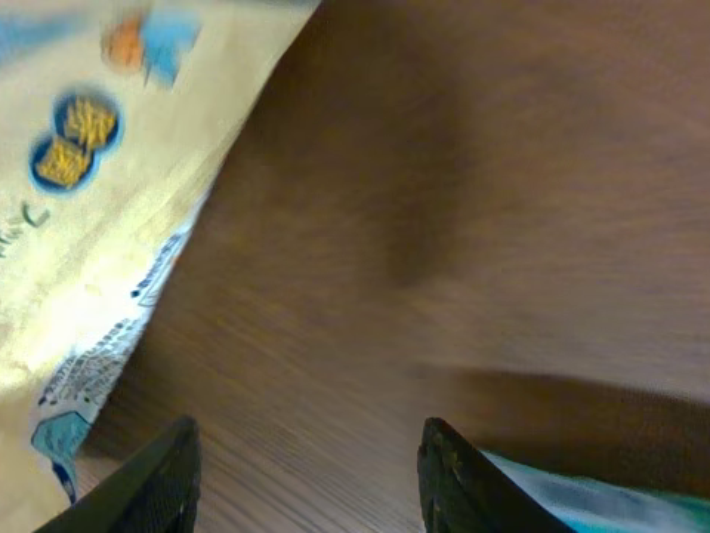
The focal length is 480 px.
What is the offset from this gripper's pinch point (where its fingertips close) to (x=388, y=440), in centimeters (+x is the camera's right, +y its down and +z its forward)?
(1.9, 1.4, 4.1)

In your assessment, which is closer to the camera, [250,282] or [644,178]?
[644,178]

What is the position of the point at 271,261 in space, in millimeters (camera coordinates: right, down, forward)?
(-24, -1, 133)

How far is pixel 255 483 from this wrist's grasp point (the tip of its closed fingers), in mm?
65

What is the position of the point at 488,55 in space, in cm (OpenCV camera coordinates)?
(3.1, -4.9, 11.4)

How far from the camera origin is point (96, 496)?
59 mm

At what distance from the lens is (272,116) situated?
126mm

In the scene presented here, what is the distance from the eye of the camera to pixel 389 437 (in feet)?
0.442

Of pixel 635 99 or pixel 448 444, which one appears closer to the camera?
pixel 448 444

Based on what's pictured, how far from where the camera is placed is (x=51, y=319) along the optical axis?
0.114 m

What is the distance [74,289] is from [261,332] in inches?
2.00

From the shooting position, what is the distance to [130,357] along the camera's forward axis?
14.9 centimetres

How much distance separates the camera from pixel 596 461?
0.407 feet

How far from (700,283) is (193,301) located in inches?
5.04

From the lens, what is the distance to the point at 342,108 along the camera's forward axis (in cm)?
12.3

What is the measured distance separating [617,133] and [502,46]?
0.032m

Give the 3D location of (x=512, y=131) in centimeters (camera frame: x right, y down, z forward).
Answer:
(3.6, -3.2, 11.6)

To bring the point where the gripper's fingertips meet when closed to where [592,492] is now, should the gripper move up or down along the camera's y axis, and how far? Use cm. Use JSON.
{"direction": "down", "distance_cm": 2.2}

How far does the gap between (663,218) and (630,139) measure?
0.74 inches

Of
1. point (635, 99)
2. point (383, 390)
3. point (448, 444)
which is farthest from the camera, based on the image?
point (383, 390)

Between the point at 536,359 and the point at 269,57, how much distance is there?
96mm

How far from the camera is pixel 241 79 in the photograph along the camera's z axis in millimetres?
105

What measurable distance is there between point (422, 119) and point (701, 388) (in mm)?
89

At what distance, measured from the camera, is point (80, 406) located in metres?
0.147

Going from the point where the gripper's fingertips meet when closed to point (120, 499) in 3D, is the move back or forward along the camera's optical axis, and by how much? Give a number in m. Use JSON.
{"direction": "back", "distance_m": 0.035}

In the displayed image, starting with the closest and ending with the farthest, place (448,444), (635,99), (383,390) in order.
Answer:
(448,444) → (635,99) → (383,390)

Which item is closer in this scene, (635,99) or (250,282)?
(635,99)
